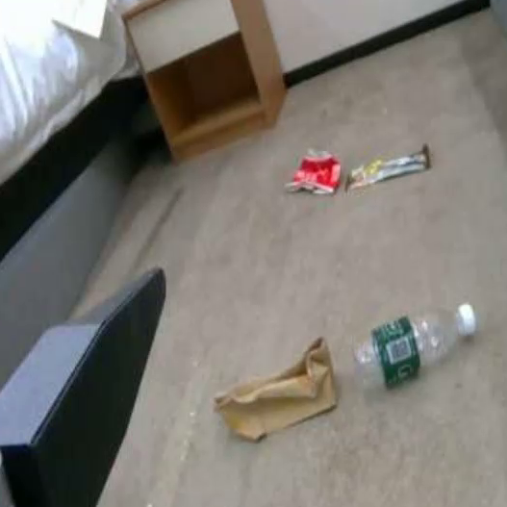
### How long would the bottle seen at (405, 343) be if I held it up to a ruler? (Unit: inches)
About 7.1 in, I think.

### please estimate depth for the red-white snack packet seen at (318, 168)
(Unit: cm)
The depth is 123.6 cm.

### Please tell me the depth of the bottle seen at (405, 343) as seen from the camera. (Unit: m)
Approximately 0.661 m.

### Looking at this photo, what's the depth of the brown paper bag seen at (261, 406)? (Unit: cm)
About 70.4 cm.

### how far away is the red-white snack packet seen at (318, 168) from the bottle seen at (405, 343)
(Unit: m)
Roughly 0.628 m.

